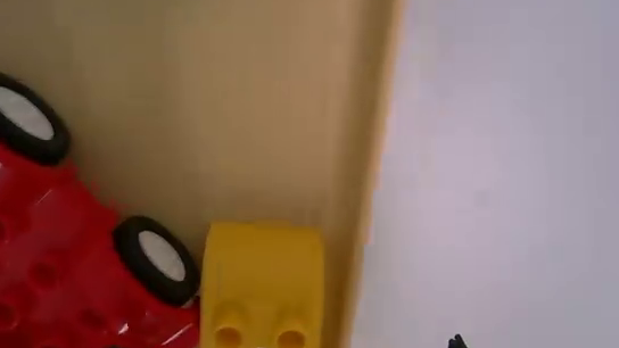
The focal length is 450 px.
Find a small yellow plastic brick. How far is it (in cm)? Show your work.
Position in the image: (262, 270)
Edges: (202, 321), (321, 324)
Size in pixels = sqrt((321 - 202)^2 + (324 - 321)^2) = 119 px
True size: about 3.1 cm
Distance from the camera = focal length * true size / size in pixels = 450 * 3.1 / 119 = 11.7 cm
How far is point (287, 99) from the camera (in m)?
0.12
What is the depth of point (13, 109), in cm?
10.5
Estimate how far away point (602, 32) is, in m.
0.12
